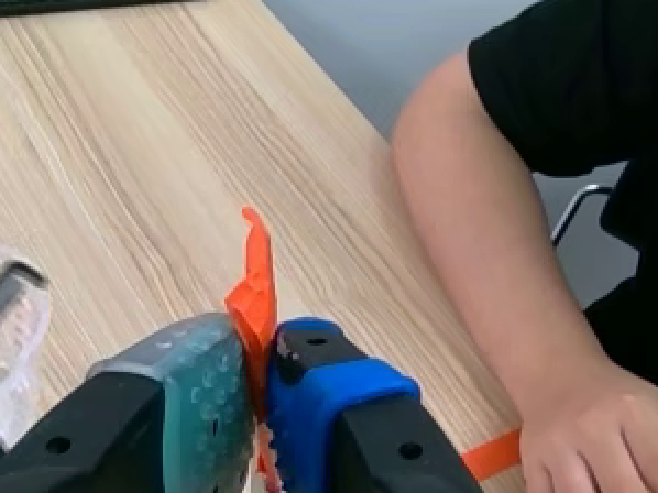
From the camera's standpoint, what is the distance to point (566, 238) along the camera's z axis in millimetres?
900

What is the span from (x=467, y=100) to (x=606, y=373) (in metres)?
0.23

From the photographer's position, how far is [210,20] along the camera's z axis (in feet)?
2.51

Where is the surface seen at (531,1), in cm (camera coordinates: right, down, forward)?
(19.9, -24.0, 86.9)

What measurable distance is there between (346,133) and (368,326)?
0.650 feet

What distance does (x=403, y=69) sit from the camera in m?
0.95

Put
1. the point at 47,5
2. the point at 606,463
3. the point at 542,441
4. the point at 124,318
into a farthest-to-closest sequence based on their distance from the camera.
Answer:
the point at 47,5, the point at 124,318, the point at 542,441, the point at 606,463

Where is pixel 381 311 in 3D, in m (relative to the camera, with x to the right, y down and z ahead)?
(0.034, 0.043, 0.562)

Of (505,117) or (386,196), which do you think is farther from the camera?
(386,196)

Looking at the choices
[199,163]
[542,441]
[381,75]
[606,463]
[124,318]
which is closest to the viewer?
[606,463]

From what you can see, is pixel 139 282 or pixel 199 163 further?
pixel 199 163

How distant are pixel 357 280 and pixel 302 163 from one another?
0.393 ft

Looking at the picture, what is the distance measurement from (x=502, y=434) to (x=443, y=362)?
0.06 m

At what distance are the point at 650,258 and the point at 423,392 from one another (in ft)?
0.75

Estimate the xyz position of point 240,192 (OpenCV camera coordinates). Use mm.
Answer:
(-62, -37, 617)

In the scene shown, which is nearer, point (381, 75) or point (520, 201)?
point (520, 201)

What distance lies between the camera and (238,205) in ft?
1.99

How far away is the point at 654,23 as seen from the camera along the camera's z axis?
55.0 cm

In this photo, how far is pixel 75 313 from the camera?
0.51m

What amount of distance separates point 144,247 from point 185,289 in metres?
0.04

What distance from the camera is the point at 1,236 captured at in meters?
0.55

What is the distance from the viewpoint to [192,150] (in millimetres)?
638

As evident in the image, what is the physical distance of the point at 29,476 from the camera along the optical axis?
79 mm
